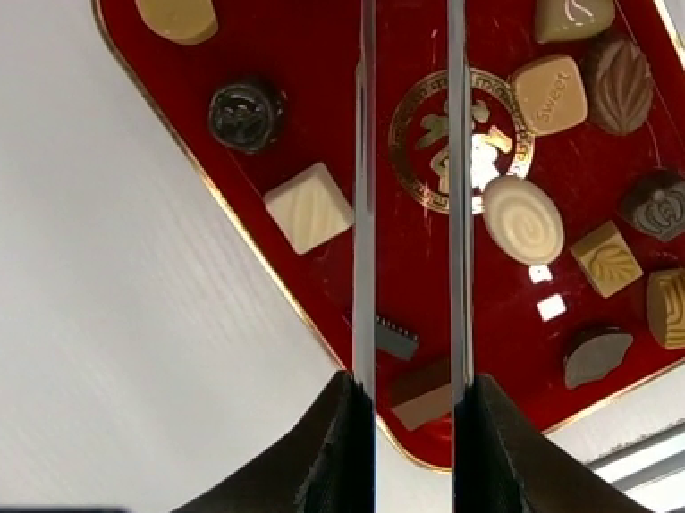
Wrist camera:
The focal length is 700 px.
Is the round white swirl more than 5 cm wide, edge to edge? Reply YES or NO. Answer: NO
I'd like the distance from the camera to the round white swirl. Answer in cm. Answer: 26.4
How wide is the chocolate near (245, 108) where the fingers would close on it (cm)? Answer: 2.5
